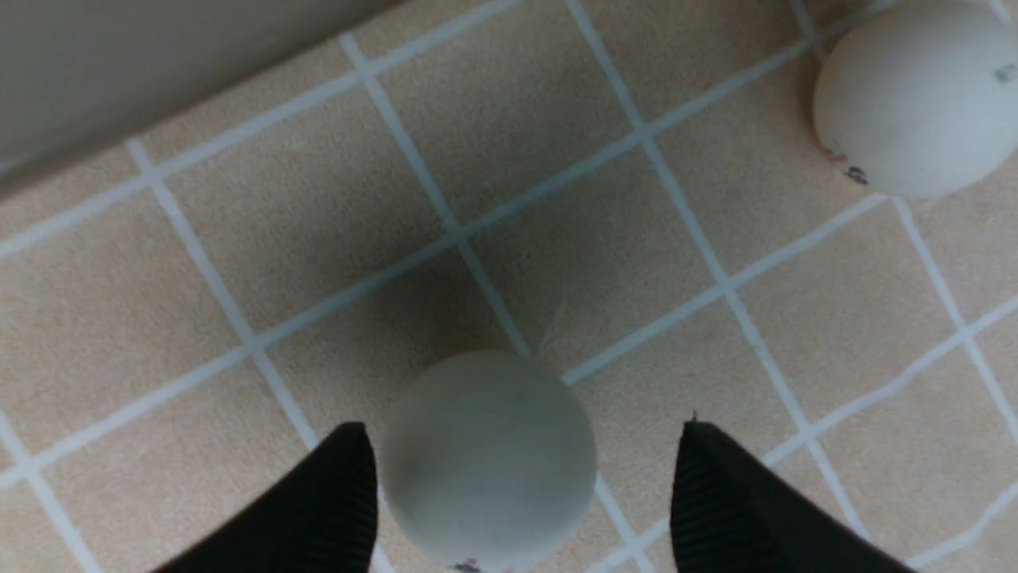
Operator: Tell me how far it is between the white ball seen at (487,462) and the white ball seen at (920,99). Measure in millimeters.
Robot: 104 millimeters
